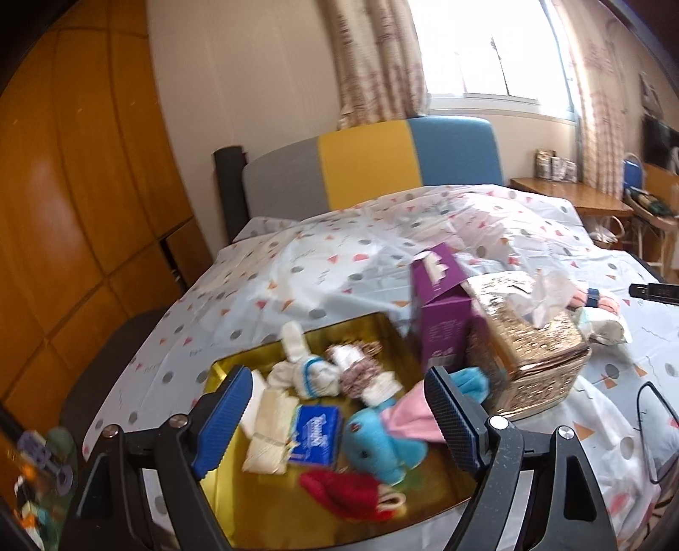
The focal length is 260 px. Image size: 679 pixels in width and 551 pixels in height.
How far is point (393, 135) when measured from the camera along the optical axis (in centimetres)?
89.0

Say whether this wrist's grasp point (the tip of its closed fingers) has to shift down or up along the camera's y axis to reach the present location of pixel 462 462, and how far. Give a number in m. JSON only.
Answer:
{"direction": "down", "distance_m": 0.019}

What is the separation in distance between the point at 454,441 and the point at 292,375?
0.269 metres

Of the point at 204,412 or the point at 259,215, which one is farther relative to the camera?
the point at 259,215

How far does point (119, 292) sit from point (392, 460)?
1172 mm

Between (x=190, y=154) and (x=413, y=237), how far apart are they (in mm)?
1358

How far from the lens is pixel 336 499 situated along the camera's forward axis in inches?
7.22

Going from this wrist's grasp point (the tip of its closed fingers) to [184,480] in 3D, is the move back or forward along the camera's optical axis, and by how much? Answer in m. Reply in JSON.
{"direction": "back", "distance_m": 0.084}

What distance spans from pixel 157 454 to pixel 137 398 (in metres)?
0.529

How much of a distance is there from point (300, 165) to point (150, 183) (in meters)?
0.826

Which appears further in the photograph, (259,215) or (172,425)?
(259,215)

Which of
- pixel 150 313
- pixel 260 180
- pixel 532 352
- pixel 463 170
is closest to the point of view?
pixel 532 352

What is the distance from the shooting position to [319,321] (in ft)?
1.526

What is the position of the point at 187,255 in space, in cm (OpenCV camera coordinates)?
(-84.7, -23.0, 129.3)

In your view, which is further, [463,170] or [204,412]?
[463,170]

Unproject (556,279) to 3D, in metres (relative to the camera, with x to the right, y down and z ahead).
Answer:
(0.222, -0.017, 0.194)

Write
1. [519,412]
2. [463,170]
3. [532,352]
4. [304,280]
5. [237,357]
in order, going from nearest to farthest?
[532,352] → [519,412] → [237,357] → [304,280] → [463,170]

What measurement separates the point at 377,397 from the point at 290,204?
962 mm

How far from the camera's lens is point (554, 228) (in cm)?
51.7

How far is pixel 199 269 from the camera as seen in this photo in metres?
1.383

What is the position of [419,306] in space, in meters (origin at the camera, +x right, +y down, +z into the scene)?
(0.092, 0.011, 0.281)

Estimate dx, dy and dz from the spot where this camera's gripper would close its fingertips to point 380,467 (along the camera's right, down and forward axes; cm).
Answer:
(3.9, 12.1, 6.7)

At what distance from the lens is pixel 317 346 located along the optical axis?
0.384 meters

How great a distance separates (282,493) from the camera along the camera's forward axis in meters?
0.223

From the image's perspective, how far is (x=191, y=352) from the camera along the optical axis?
48.7 centimetres

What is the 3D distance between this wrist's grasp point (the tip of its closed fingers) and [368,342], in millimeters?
265

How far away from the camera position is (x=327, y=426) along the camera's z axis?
0.853ft
